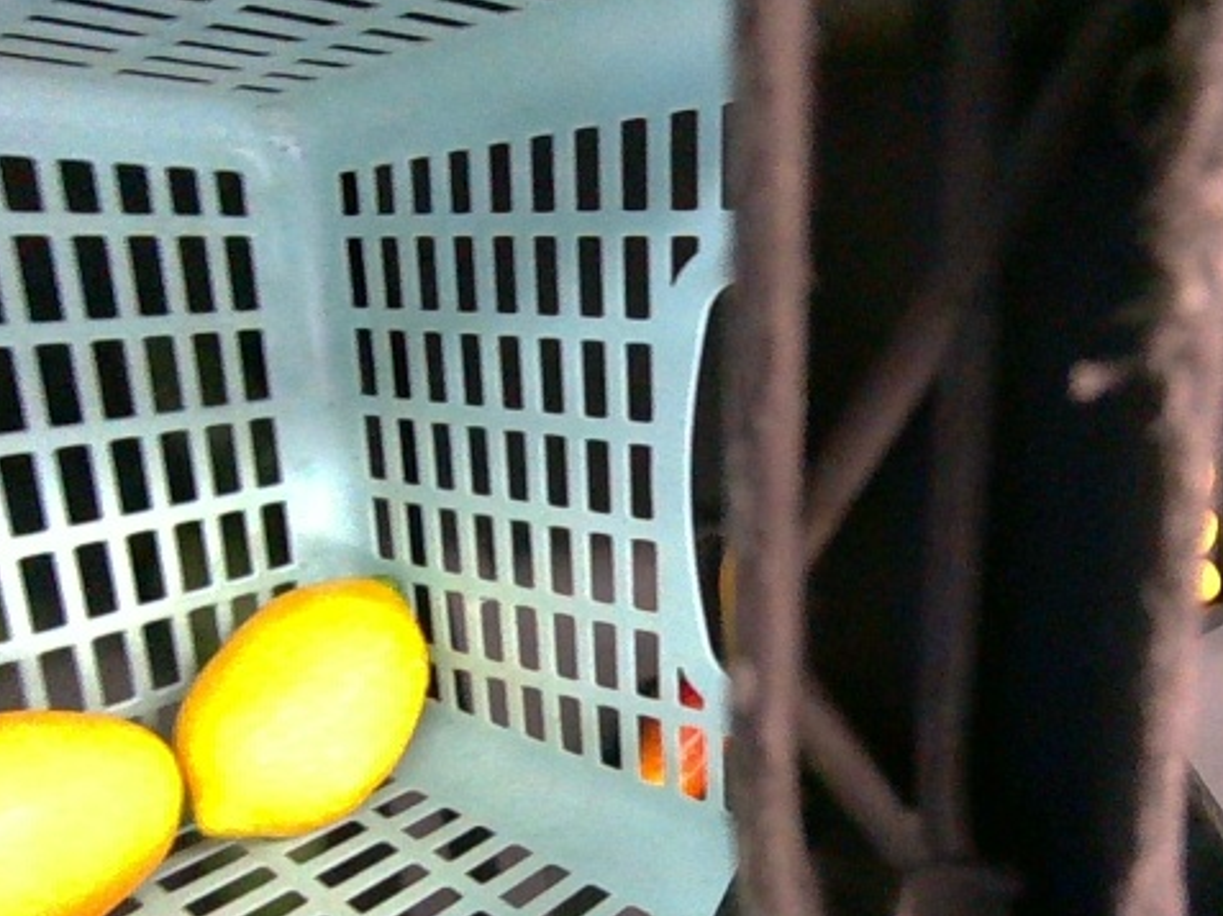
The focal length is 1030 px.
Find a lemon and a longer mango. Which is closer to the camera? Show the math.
Lemon: pixel (306, 706), depth ≈ 28.7 cm
Longer mango: pixel (29, 832), depth ≈ 23.8 cm
Compare the depths: 23.8 < 28.7
Closer: longer mango
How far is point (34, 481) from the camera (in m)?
0.269
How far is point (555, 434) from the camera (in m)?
0.287
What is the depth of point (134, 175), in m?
0.277
